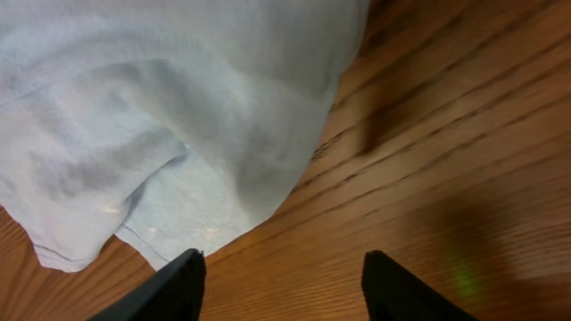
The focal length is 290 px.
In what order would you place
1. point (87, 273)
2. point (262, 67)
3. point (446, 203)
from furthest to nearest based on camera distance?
point (87, 273), point (446, 203), point (262, 67)

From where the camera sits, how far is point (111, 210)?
0.141 m

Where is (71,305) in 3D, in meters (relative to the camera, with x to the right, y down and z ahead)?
(-0.190, 0.132, 0.258)

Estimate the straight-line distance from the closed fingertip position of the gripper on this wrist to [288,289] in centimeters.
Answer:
9.4

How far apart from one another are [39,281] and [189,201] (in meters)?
0.204

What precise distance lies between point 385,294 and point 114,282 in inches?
8.50

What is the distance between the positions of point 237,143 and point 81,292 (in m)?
0.225

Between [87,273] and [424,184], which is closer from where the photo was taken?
[424,184]

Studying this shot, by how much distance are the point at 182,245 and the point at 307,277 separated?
7.4cm

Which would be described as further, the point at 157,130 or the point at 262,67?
the point at 157,130

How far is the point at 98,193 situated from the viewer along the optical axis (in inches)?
5.44

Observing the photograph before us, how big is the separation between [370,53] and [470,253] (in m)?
0.105

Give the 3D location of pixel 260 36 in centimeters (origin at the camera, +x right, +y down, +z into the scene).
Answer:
(-0.7, -3.9, 9.2)

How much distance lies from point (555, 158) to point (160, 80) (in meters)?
0.143

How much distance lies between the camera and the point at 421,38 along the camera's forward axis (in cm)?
8.6

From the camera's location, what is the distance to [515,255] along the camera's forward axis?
0.127 m

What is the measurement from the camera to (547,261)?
0.412 ft

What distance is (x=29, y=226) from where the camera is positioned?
18.4cm

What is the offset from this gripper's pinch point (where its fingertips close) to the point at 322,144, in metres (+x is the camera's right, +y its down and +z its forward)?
(0.016, -0.041, 0.019)

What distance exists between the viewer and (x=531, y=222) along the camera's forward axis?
4.56 inches

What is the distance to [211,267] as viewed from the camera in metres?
0.179

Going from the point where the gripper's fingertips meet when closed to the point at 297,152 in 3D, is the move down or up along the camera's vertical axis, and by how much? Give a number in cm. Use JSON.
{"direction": "up", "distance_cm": 3.8}

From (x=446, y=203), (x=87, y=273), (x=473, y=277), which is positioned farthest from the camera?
(x=87, y=273)

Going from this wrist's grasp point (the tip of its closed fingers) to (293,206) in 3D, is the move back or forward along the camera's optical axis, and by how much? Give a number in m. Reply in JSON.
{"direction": "forward", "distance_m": 0.041}

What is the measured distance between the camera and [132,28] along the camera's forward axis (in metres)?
0.099

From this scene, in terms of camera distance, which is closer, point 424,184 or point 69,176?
point 424,184

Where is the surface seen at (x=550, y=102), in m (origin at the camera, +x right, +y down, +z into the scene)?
(0.083, -0.018, 0.089)
